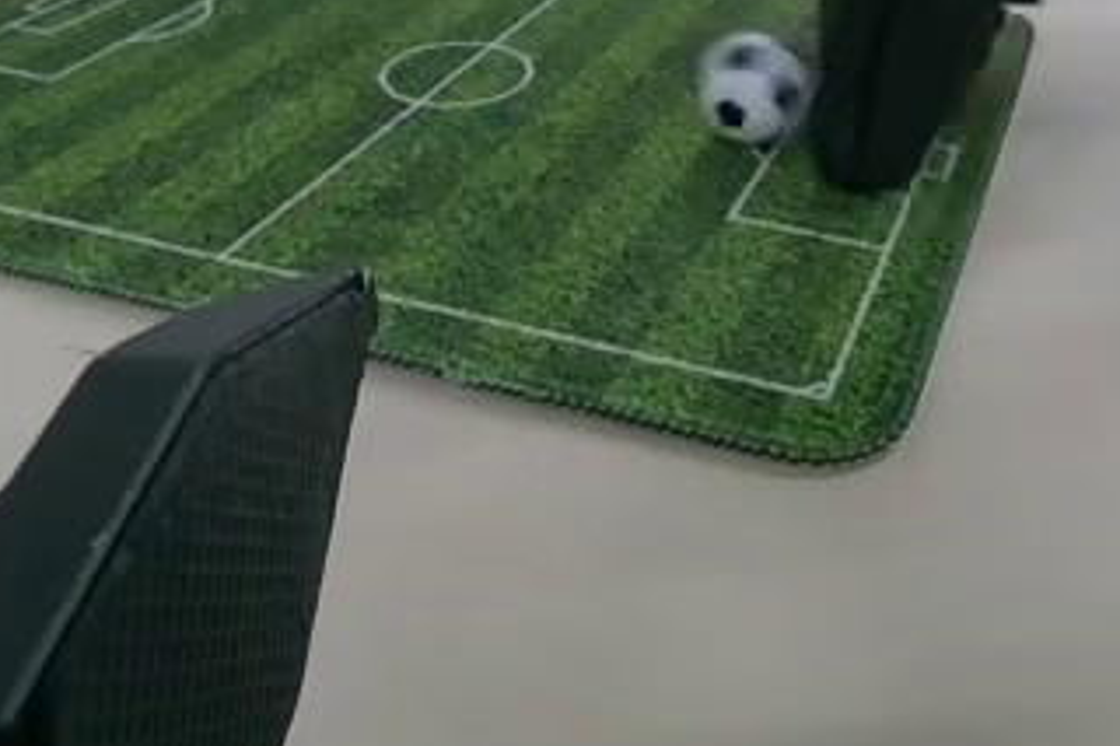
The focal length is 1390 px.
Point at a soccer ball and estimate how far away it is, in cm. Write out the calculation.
Position in the image: (754, 89)
Edge pixels: (701, 89), (810, 89)
Size in pixels = 810 − 701 = 109 px
True size ≈ 2.3 cm
Depth = focal length × true size / size in pixels = 1390 × 2.3 / 109 = 29.3 cm
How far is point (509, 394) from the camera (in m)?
0.207
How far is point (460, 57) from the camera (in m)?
0.313
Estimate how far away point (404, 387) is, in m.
0.208
